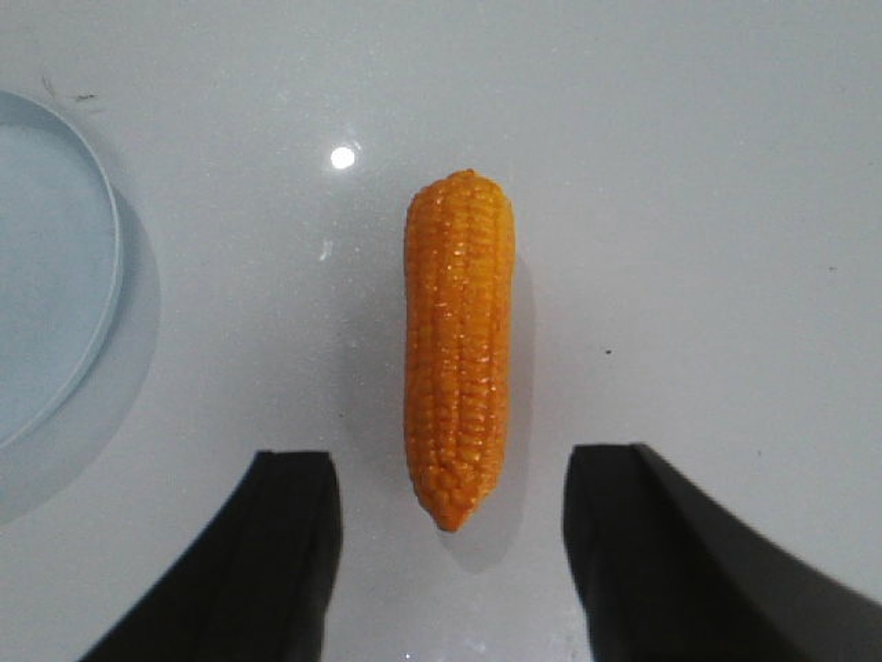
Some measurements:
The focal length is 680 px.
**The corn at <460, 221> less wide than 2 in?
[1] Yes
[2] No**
1

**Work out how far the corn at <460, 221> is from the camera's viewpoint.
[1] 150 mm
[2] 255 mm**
2

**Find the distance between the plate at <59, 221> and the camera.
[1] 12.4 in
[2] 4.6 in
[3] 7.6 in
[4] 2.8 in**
1

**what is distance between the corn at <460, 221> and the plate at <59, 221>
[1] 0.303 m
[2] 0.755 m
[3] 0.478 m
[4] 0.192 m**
4

